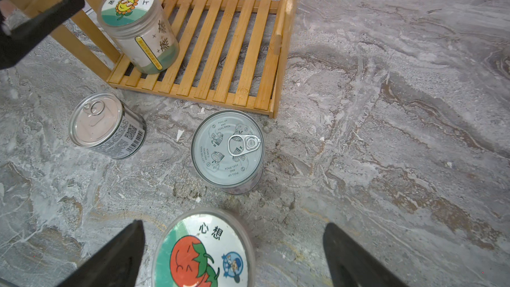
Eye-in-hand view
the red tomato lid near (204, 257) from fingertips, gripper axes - Left by 0.02m, down by 0.07m, forward by 0.03m
